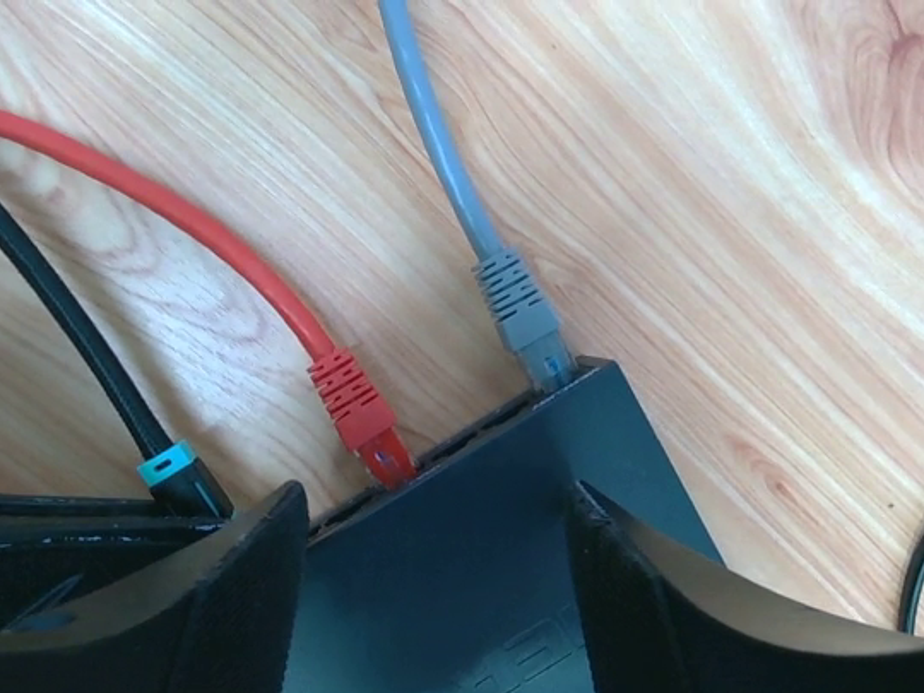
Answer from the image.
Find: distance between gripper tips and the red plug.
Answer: 1.0 inches
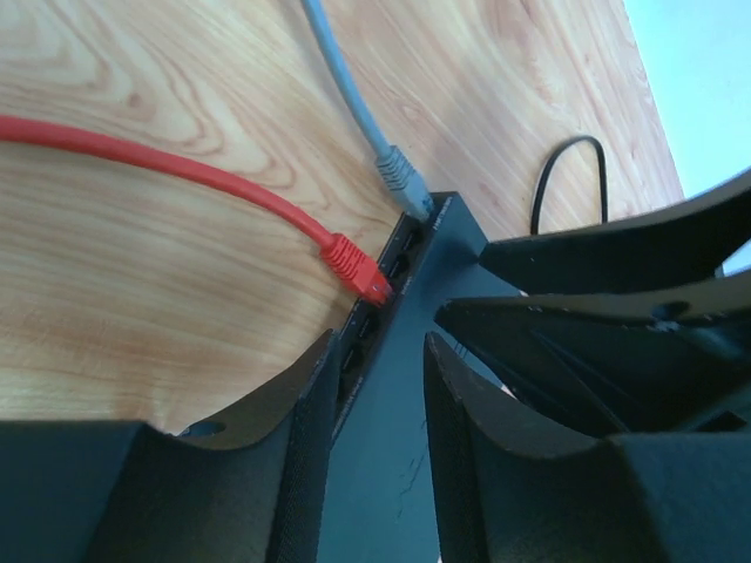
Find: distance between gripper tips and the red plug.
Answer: 1.4 inches
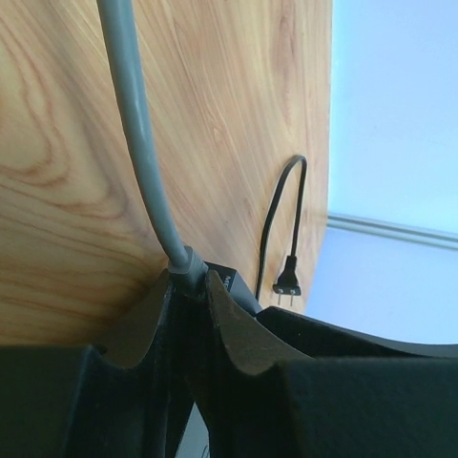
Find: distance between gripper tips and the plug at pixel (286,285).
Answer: 10.3 inches
